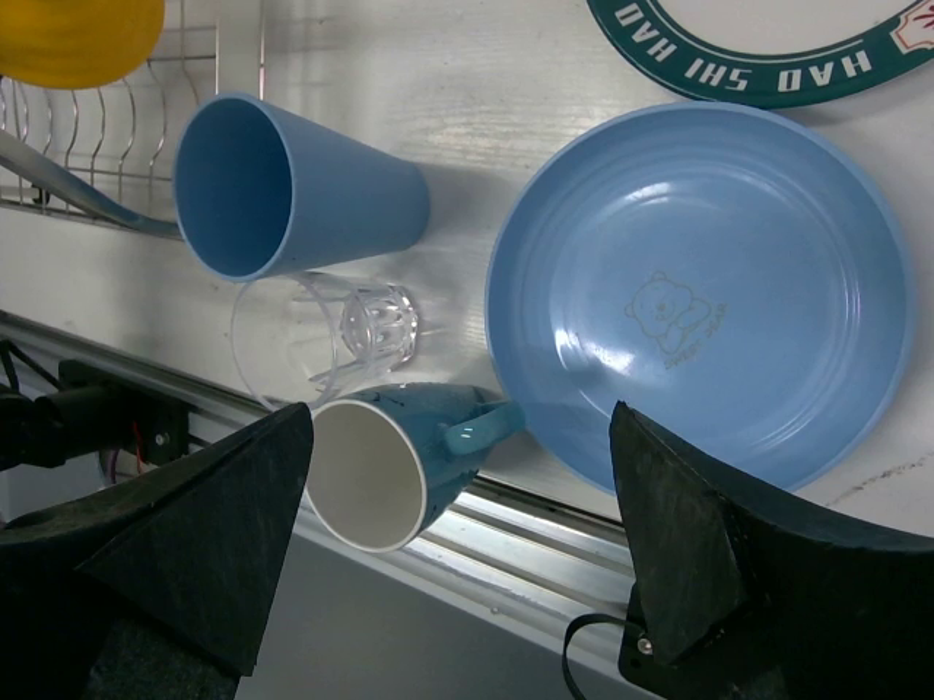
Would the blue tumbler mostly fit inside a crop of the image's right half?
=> no
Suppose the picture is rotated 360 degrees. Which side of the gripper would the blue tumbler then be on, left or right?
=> left
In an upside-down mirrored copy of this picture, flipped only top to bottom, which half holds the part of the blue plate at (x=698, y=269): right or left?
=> right
